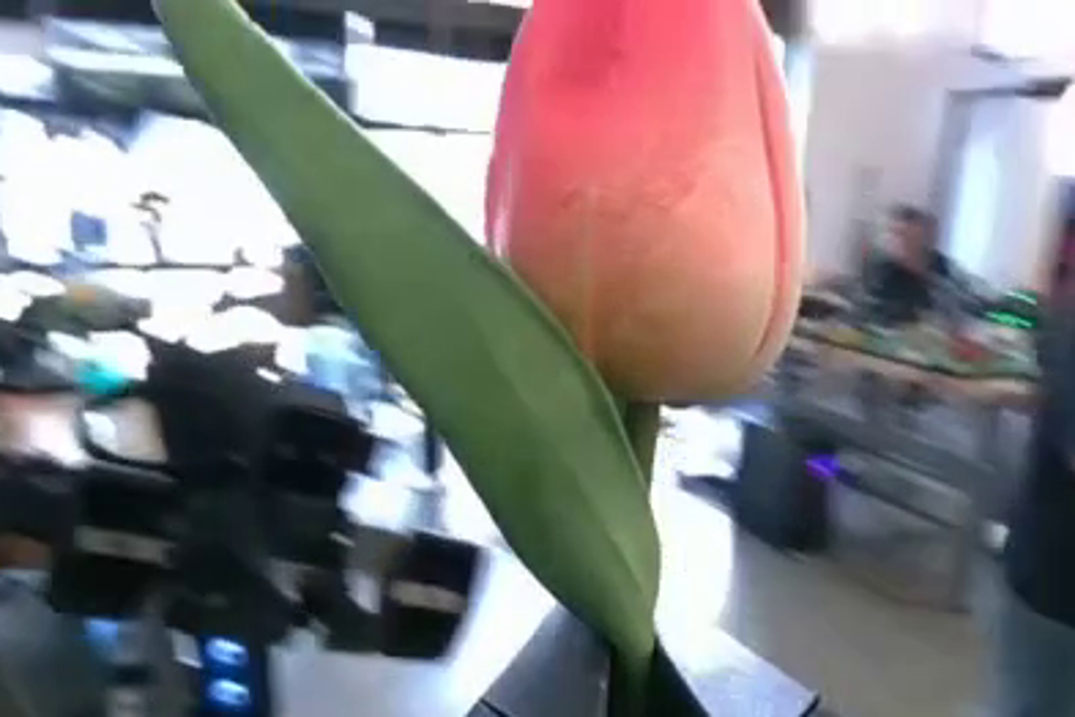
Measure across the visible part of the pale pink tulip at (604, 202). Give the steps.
Physical size ≈ 3.7 cm
Edge pixels: (485, 202), (802, 202)
Size in pixels = 802 − 485 = 317 px
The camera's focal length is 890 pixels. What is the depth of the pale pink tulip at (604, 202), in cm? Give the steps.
Distance = focal length × physical size / size in pixels = 890 × 3.7 / 317 = 10.4 cm
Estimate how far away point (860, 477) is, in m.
3.65
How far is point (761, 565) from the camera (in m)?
3.47
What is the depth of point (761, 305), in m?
0.10
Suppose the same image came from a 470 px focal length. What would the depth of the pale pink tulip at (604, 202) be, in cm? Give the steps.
Distance = focal length × physical size / size in pixels = 470 × 3.7 / 317 = 5.5 cm
